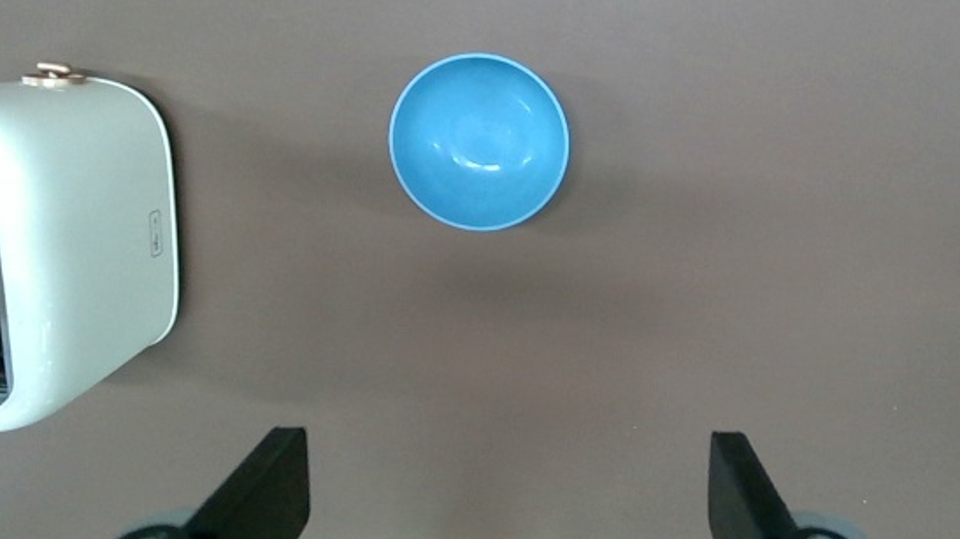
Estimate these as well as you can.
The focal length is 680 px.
- When the white toaster is dragged toward the photo's centre, which side of it trails, right or left?
- left
- Swinging the camera right or left: which one points it more at the white toaster?
- left
